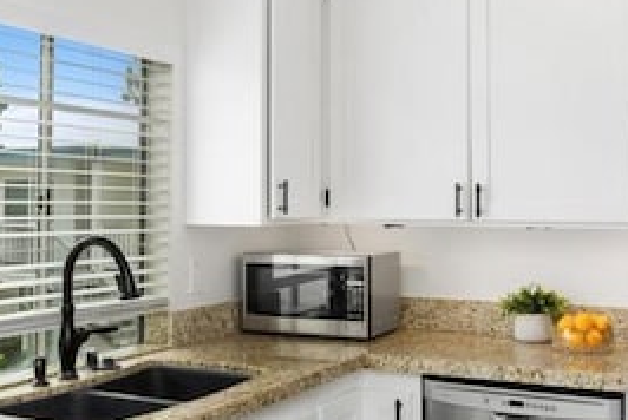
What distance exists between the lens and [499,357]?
9.21 feet

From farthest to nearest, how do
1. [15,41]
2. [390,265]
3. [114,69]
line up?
[390,265], [114,69], [15,41]

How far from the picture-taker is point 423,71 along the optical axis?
316cm

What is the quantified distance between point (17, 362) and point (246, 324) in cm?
107

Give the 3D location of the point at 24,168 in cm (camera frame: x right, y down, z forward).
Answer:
(-84, -12, 243)

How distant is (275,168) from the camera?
9.93ft

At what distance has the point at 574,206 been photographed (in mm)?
2902

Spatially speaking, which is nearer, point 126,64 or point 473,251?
point 126,64

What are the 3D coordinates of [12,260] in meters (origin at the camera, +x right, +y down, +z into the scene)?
(-0.86, 0.14, 2.40)

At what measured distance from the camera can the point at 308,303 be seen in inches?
127

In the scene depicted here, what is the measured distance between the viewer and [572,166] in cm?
291

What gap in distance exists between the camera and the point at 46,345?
2538 mm

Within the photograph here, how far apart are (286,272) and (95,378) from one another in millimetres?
994

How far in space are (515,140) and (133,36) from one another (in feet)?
4.49

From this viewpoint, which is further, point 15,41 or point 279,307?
point 279,307

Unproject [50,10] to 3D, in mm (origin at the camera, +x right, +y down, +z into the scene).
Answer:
(-773, -586, 2471)

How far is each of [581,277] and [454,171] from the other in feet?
2.15

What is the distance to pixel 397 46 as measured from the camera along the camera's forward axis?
126 inches

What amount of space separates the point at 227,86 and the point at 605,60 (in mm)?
1299

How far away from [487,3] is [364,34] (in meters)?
0.49

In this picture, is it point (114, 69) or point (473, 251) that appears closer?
point (114, 69)

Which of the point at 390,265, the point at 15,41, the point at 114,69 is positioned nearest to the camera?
the point at 15,41

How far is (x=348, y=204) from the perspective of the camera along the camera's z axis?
10.8 feet
